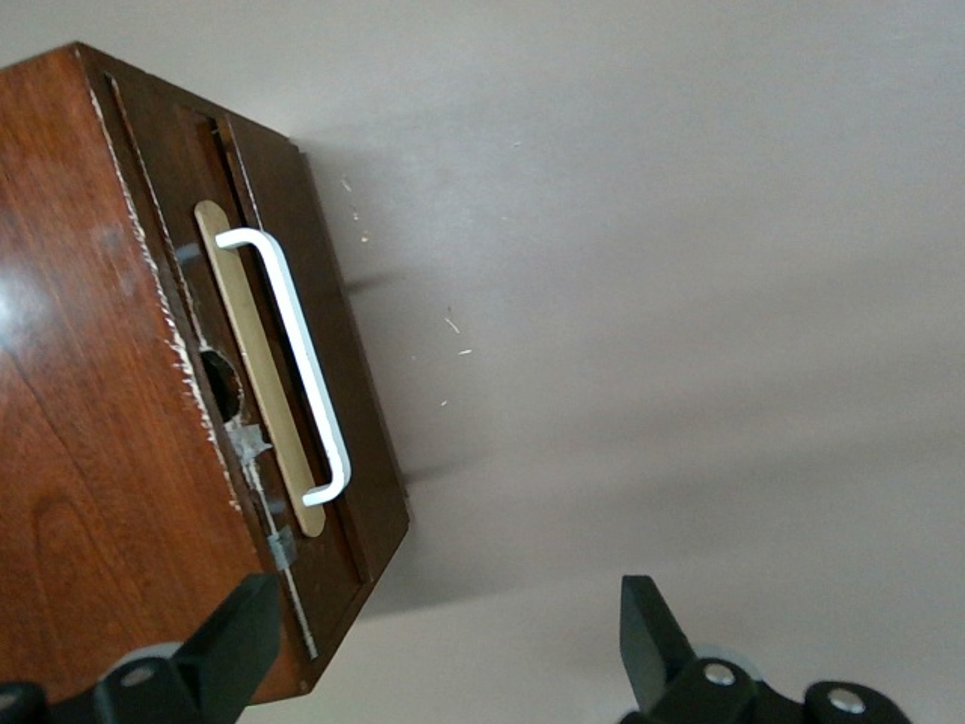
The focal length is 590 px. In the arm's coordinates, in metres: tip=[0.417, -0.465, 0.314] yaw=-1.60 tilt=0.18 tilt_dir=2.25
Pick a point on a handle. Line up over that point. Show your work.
Handle: pixel (229, 240)
Where the gripper would land: (527, 365)
Error right in the picture ≈ -0.154 m
Error up in the picture ≈ 0.103 m
Picture right, in the arm's axes = (cos(yaw), sin(yaw)) = (cos(-1.60), sin(-1.60)) = (-0.029, -1.000)
Picture up, in the arm's axes = (-sin(yaw), cos(yaw)) = (1.000, -0.029)
Move = error right × picture right + error up × picture up = -0.154 × (-0.029, -1.000) + 0.103 × (1.000, -0.029) = (0.107, 0.151) m
New position = tip + move = (0.417, -0.465) + (0.107, 0.151) = (0.524, -0.314) m
Distance to move = √(0.107² + 0.151²) = 0.185 m
Lined up before the move (within 0.02 m)? 0.185 ≥ 0.02, so no
